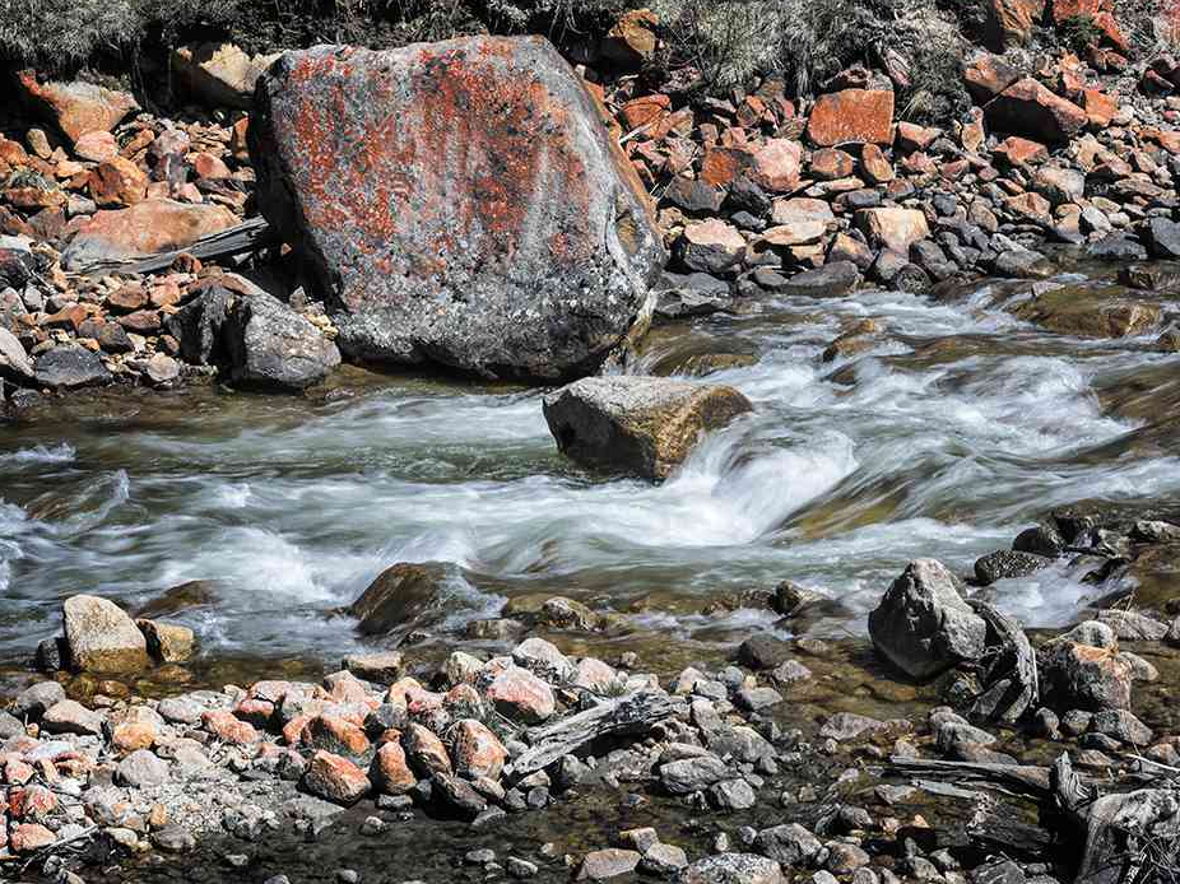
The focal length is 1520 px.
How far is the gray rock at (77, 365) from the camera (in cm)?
689.8
